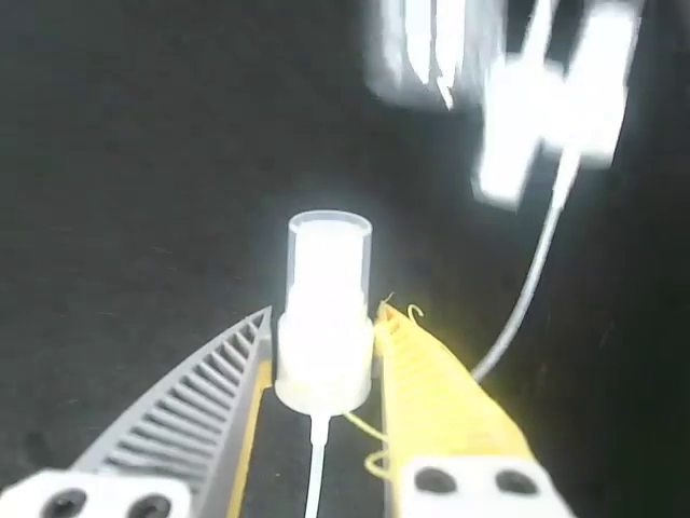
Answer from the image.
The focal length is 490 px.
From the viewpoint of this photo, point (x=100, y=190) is 20.0 centimetres away.
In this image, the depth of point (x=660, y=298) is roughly 19.1 centimetres.
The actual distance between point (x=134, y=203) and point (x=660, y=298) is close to 21.1 centimetres.
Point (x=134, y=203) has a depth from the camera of 20.0 centimetres.
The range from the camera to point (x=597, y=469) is 20.4 centimetres.
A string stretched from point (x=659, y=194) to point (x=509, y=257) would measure 5.8 centimetres.
